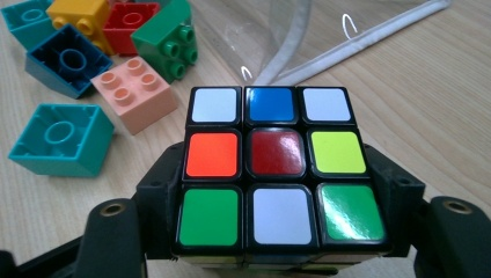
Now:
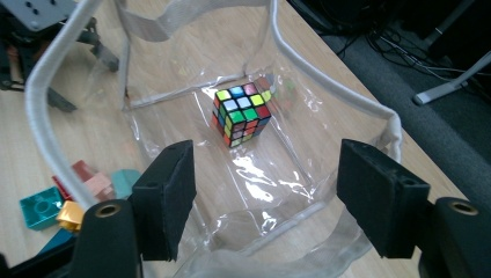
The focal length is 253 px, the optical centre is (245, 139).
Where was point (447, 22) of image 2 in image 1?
out of view
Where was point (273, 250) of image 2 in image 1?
[383, 57]
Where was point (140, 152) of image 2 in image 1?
out of view
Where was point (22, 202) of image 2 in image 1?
[4, 11]
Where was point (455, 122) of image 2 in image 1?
out of view
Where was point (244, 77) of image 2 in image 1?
out of view
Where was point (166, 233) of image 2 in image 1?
on the gripper
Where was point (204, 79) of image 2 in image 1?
out of view
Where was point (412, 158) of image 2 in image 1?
out of view
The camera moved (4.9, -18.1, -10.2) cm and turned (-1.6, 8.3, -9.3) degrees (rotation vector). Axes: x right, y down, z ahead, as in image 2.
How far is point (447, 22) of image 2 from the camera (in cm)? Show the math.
Same point in image 1: out of view, so can't triangulate
Depth by eye ≈ 170.5 cm
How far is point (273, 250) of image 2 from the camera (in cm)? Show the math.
Same point in image 1: (383, 57)
Lens distortion: small
With the camera's turn undone = (383, 57) rotated by (1.6, -8.3, 9.3) degrees = (351, 74)
Parallax in y = 74 - 250 = -176 px
Pixels from centre = 74 - 139 = -65 px
Depth = (focal length × move down - pixels from centre × move ahead) / parallax = (253 × (-18.1) - (-65) × (-10.2)) / (-176) = (-4579.3 - 663) / (-176) = -5242.3 / (-176) = 29.8 cm
